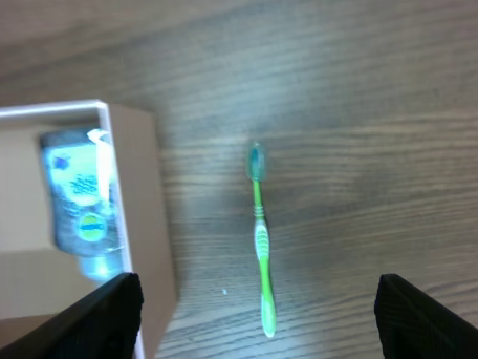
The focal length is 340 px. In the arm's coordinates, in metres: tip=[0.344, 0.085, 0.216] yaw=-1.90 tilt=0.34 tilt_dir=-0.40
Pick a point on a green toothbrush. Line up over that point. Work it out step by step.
Green toothbrush: at (257, 153)
Where the gripper would land: (248, 183)
Offset right in the image ~ 0.009 m
Offset up in the image ~ 0.027 m
Image right, in the arm's axes = (cos(yaw), sin(yaw)) = (cos(-1.90), sin(-1.90)) = (-0.323, -0.946)
Image up, in the arm's axes = (-sin(yaw), cos(yaw)) = (0.946, -0.323)
Move = offset right * image right + offset up * image up = 0.009 * (-0.323, -0.946) + 0.027 * (0.946, -0.323) = (0.023, -0.017) m
Target = tip + move = (0.344, 0.085) + (0.023, -0.017) = (0.367, 0.068) m
Length of the move = sqrt(0.023**2 + (-0.017)**2) = 0.029 m
Already lined up (within 0.02 m)? 0.029 >= 0.02, so no
